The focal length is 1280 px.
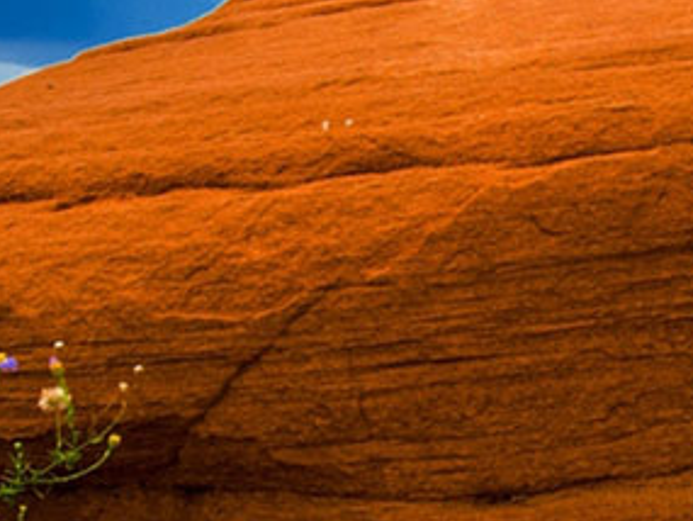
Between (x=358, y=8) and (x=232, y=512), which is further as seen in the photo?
(x=358, y=8)

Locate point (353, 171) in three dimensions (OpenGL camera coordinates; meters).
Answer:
(0.03, 0.31, -4.64)

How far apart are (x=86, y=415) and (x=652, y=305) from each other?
2.05 m

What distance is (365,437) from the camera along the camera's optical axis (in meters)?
4.43

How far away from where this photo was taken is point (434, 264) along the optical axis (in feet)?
14.1

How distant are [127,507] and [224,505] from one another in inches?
15.3

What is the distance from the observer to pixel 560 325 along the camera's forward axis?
422cm

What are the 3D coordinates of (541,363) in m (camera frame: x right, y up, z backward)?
(0.66, -0.35, -4.24)

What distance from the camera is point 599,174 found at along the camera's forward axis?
4222 mm

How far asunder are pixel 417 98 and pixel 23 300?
1610 mm

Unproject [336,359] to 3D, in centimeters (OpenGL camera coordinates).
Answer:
(-3, -34, -441)

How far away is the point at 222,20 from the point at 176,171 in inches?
72.8

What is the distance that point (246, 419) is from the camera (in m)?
4.52

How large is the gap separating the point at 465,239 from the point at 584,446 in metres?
0.81

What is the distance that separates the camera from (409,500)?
444 cm

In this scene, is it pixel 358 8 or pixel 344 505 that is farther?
pixel 358 8

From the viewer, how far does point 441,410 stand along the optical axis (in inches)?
171

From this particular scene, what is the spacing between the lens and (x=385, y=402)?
4.38 meters

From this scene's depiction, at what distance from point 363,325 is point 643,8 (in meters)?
1.72

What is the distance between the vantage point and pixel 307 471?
455 cm
